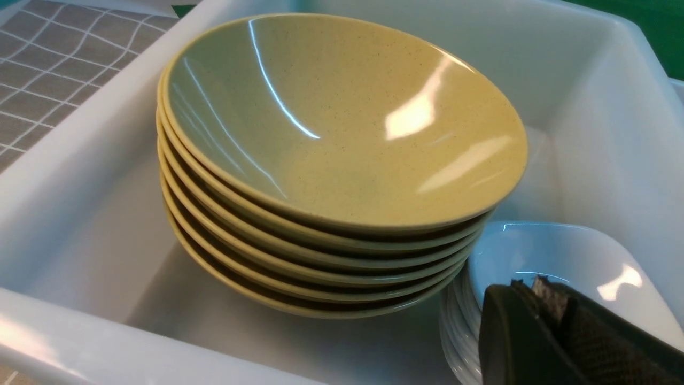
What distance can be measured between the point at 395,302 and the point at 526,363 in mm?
204

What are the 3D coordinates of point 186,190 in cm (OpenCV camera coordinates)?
(-8.6, -0.4, 26.5)

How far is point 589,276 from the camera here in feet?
1.119

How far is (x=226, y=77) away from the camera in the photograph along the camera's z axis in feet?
1.086

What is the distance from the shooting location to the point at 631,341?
0.091m

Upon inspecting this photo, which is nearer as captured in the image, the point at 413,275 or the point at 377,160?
the point at 413,275

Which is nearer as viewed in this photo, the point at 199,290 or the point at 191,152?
the point at 191,152

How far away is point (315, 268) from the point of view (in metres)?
0.252

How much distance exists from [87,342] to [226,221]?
89 mm

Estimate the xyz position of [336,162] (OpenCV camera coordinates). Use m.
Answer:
(-0.006, -0.028, 0.376)

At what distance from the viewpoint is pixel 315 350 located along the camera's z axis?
348 mm

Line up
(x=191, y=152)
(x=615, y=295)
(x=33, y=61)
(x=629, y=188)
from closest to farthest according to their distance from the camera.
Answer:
(x=191, y=152) → (x=615, y=295) → (x=629, y=188) → (x=33, y=61)

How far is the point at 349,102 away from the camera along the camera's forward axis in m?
0.387

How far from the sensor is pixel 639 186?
0.397 m

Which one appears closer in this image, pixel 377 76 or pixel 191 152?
pixel 191 152

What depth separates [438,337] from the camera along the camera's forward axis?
371 millimetres

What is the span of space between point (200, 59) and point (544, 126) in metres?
0.446

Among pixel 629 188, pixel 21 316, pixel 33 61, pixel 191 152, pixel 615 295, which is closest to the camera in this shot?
pixel 21 316

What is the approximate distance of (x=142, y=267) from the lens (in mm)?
349

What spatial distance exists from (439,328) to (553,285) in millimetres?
252

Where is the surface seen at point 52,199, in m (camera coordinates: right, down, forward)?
(-0.144, 0.001, 0.240)

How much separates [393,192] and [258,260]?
0.450 feet

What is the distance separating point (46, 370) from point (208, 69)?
0.205 m
